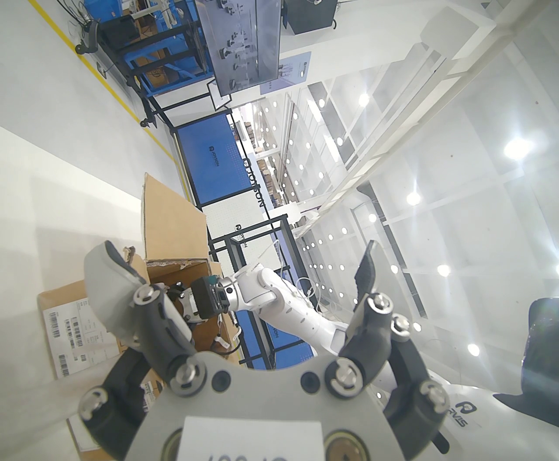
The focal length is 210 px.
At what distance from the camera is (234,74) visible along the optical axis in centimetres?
244.4

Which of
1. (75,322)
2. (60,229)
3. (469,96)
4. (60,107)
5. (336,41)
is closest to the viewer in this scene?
(75,322)

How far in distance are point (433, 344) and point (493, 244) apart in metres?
2.511

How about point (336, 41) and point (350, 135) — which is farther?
point (350, 135)

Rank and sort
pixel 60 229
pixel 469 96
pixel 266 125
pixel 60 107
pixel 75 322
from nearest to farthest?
pixel 75 322 < pixel 60 229 < pixel 60 107 < pixel 469 96 < pixel 266 125

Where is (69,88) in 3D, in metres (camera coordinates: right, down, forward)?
(-1.399, -1.036, 1.345)

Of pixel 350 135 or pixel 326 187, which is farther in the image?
pixel 326 187

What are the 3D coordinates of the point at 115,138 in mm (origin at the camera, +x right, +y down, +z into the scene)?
(-1349, -857, 1801)

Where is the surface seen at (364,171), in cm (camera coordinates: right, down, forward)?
(228.8, -147.9, 488.1)

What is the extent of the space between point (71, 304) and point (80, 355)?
0.066 metres

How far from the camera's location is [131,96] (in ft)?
7.890

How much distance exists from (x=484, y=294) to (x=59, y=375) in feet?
18.650

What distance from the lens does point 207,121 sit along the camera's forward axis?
145.94 inches

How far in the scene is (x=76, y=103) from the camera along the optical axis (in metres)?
1.391

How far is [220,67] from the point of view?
7.555 ft

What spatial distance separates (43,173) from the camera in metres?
0.322

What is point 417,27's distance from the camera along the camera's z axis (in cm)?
318.9

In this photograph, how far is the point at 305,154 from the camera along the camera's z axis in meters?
5.601

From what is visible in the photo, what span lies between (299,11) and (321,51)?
0.707 meters

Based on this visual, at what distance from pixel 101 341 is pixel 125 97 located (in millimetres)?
2934

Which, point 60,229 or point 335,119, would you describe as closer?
point 60,229

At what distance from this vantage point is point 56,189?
0.341m

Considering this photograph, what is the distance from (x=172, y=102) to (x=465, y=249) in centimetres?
592.0
